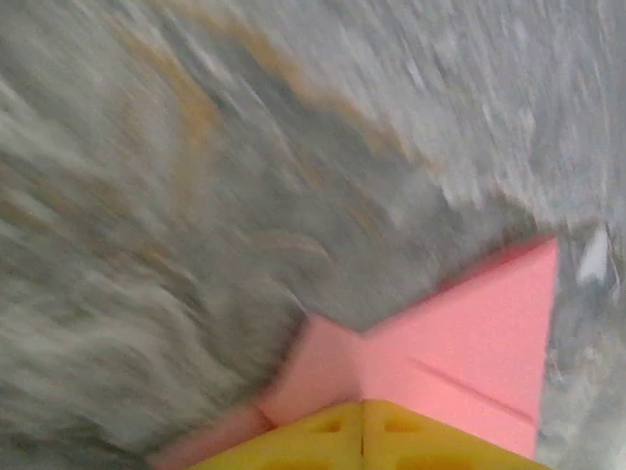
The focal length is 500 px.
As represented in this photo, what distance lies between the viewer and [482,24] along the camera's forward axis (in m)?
0.090

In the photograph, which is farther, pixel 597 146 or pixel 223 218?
pixel 597 146

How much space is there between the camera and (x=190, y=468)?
0.069m

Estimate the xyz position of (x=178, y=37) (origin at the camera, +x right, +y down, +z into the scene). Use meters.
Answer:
(-0.015, -0.023, 0.058)

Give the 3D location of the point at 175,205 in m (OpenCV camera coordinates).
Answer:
(-0.017, -0.004, 0.063)

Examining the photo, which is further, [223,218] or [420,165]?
[420,165]

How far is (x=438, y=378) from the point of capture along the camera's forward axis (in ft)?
0.355

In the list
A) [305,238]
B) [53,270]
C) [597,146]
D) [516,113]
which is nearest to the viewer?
[53,270]

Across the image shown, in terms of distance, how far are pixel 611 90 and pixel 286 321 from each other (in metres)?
0.110

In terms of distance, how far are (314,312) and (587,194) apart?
9.5 cm

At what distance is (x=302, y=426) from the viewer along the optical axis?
7.9 centimetres

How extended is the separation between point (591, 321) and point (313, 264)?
0.401 feet

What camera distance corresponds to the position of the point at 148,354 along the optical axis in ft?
0.215

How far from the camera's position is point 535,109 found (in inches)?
4.20

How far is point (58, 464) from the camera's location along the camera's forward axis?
6.2cm

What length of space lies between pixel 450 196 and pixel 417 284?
0.060ft

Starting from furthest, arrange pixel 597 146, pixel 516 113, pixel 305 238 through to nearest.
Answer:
1. pixel 597 146
2. pixel 516 113
3. pixel 305 238

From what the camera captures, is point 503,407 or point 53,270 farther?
point 503,407

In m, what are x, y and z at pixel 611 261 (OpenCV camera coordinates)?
(0.098, 0.009, 0.155)

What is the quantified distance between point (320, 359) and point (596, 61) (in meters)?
0.101

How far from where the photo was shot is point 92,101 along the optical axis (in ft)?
0.180

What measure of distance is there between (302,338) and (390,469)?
24 mm

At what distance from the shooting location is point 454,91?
89 mm
